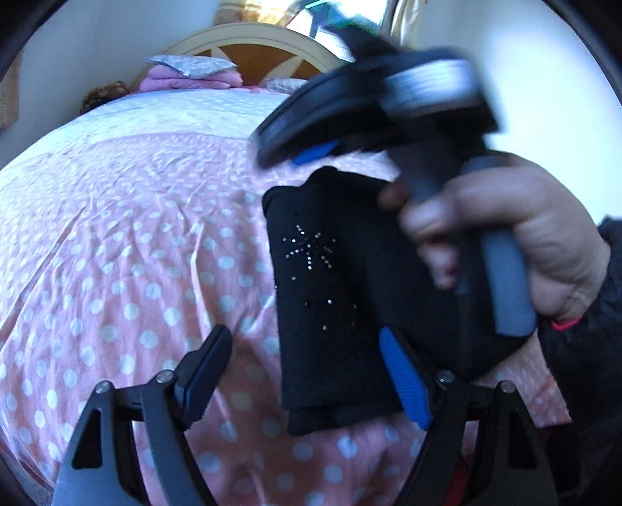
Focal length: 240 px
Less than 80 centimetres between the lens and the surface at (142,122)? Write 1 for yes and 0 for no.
1
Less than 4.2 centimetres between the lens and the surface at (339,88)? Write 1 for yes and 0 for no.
0
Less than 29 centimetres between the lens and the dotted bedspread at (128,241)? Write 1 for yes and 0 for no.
1
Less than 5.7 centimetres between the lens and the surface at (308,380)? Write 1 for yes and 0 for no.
0
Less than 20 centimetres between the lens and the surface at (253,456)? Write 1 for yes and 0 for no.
1
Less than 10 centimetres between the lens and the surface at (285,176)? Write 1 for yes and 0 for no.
0
